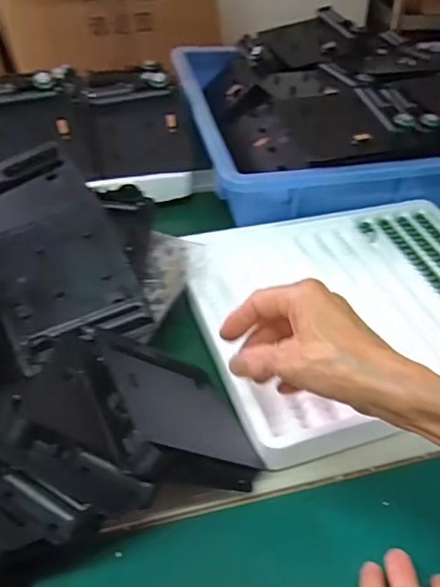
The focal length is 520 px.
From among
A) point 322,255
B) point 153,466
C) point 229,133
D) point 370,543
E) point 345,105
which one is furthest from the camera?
point 229,133

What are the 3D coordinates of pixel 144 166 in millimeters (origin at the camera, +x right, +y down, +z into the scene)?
(-85, -146, 680)

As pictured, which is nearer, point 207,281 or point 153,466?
point 153,466

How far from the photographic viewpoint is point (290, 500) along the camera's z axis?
379 mm

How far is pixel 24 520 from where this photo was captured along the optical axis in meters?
0.28

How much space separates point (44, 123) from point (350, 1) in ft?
5.55

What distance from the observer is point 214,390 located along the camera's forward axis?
439 millimetres

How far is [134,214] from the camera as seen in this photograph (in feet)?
1.70

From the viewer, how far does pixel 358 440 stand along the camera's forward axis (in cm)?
38.3

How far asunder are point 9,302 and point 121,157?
0.944ft

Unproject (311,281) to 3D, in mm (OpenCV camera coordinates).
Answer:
(56, -6, 314)

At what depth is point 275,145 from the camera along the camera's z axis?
681 millimetres

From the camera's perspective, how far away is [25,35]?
5.960 feet

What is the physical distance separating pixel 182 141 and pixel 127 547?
0.50 metres

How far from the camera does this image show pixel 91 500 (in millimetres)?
296

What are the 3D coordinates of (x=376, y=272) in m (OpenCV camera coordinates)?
(0.168, -0.021, 0.550)

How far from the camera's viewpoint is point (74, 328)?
43.9 cm

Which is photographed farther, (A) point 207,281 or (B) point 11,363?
(A) point 207,281

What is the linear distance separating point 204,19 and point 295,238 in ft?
5.17

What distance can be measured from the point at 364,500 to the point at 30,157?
436 millimetres

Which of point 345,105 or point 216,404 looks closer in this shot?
point 216,404

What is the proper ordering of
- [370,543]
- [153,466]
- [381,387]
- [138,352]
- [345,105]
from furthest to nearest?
[345,105] → [138,352] → [370,543] → [153,466] → [381,387]

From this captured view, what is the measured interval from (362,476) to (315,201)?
332mm
